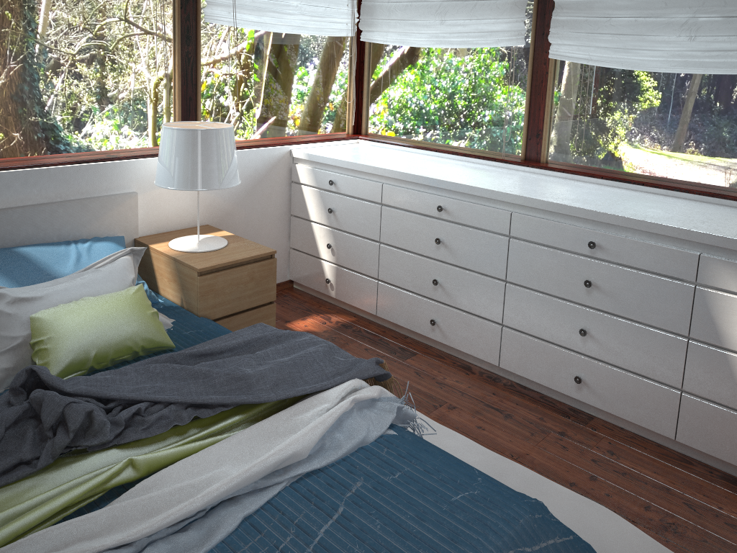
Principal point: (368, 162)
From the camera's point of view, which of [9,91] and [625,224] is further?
[9,91]

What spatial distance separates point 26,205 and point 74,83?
0.61 m

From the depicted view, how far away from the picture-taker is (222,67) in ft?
11.7

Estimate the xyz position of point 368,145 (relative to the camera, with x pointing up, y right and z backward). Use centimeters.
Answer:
(11, 0, -415)

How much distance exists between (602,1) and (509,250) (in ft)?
4.30

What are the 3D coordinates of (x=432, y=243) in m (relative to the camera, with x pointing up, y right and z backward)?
(-0.40, 0.32, -3.13)

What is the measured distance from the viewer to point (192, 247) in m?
2.99

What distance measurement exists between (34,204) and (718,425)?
9.56ft

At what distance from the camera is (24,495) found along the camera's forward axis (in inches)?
59.9

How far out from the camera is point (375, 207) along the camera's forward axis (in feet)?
11.1

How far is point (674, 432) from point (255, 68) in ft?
9.09

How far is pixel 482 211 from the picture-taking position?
291cm

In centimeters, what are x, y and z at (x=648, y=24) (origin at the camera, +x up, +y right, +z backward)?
(64, 130, -292)

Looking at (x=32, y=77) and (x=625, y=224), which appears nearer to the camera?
(x=625, y=224)

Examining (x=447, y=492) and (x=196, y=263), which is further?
(x=196, y=263)

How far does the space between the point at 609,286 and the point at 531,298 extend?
36 centimetres

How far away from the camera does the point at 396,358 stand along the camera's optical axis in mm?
3082

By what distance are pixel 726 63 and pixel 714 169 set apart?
49 centimetres

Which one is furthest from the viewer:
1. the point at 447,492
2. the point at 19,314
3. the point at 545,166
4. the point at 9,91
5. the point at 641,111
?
the point at 545,166

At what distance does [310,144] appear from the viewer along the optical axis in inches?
155

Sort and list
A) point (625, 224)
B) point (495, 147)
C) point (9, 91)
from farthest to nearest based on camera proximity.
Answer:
point (495, 147) → point (9, 91) → point (625, 224)

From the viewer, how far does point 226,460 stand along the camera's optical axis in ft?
5.65

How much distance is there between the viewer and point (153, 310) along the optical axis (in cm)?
245
